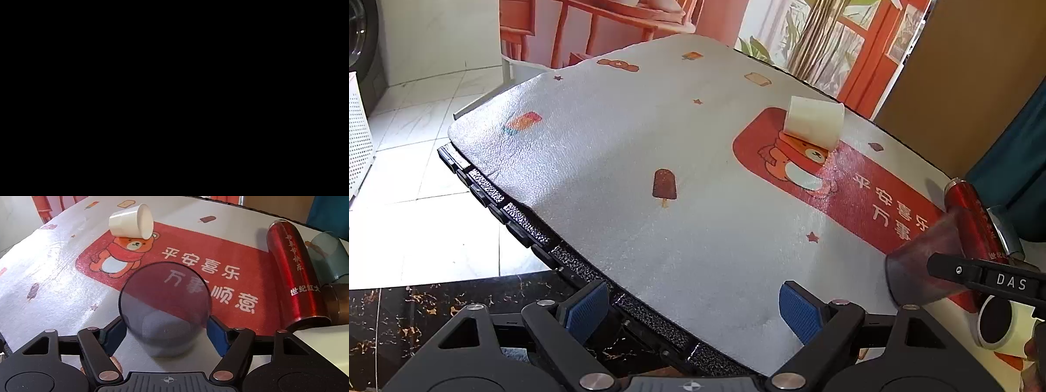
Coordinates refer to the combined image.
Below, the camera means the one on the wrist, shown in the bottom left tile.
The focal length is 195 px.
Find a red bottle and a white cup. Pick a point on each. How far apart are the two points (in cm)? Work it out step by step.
Red bottle: pixel (295, 274), depth ≈ 19.7 cm
White cup: pixel (131, 222), depth ≈ 32.1 cm
Difference across the image ≈ 23.3 cm
Depth difference = 32.1 − 19.7 = 12.4 cm
Straight-line distance = √(difference across the image² + depth difference²) = √(23.3² + 12.4²) = 26.4 cm
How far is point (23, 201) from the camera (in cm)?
125.0
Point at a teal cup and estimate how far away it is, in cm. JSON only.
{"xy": [331, 256], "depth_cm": 21.8}
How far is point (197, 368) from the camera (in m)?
0.188
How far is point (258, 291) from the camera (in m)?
0.251
